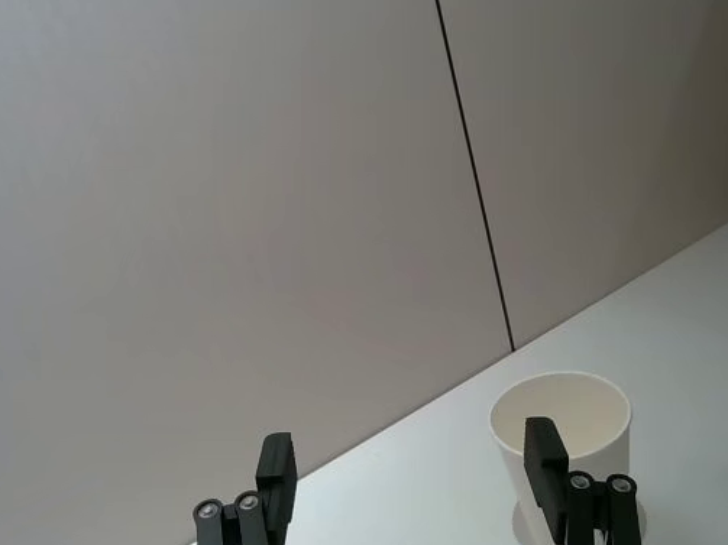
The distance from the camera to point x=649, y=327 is 0.605 m.
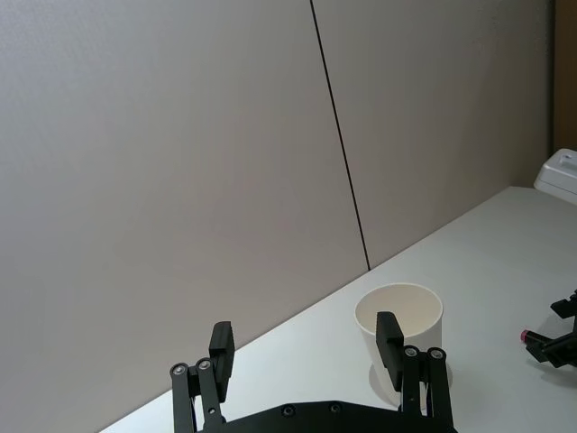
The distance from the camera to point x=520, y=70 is 0.716 m.
